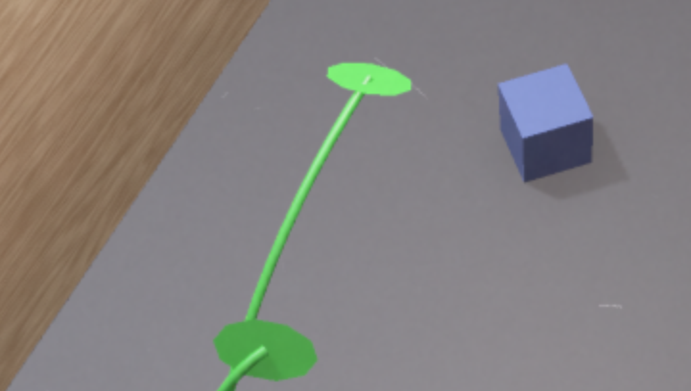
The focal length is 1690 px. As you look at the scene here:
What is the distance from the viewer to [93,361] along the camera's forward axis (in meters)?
0.98

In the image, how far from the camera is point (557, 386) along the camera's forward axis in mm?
934

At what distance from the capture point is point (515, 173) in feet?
3.36

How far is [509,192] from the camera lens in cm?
101.7
